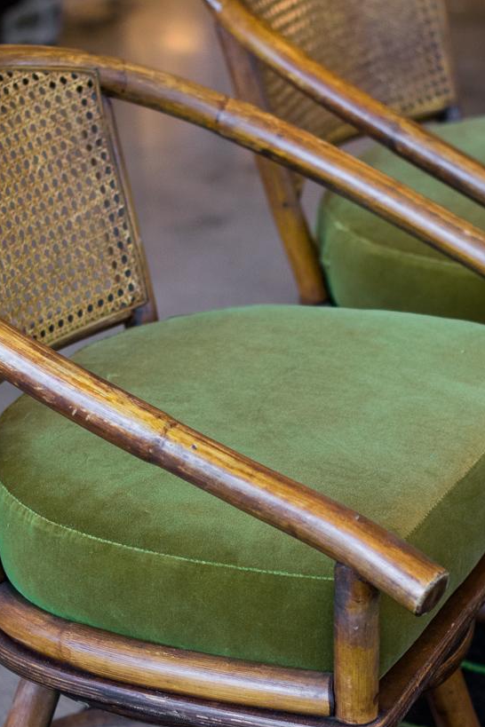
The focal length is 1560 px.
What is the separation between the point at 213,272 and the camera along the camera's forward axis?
9.28 feet

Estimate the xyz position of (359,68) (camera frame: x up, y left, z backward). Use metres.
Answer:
(0.35, -0.14, -1.87)

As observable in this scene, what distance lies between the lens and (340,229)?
1656 millimetres

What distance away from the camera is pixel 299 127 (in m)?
1.63

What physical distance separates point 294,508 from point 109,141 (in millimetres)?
577

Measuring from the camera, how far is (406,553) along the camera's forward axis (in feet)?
3.17

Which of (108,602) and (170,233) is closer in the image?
(108,602)

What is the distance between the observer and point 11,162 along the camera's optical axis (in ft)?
4.55

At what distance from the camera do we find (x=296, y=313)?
1.45 meters

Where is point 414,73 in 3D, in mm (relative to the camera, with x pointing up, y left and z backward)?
(356, -211, -1937)

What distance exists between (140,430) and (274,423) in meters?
0.21

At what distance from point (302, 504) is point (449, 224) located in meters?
0.47

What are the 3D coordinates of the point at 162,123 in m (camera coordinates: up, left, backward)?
(0.55, 0.18, -3.66)

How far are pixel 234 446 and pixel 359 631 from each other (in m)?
0.21

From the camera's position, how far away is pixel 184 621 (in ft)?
3.67

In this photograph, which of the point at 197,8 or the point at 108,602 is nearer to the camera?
the point at 108,602

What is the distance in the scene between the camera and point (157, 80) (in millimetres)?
1445

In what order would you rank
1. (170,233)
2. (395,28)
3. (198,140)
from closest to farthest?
(395,28) < (170,233) < (198,140)

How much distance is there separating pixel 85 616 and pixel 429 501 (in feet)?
0.89

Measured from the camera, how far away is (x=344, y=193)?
4.66 feet

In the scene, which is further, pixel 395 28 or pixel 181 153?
pixel 181 153

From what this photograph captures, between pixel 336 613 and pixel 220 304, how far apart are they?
1688 mm

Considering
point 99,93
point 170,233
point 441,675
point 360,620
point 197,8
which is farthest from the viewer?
point 197,8
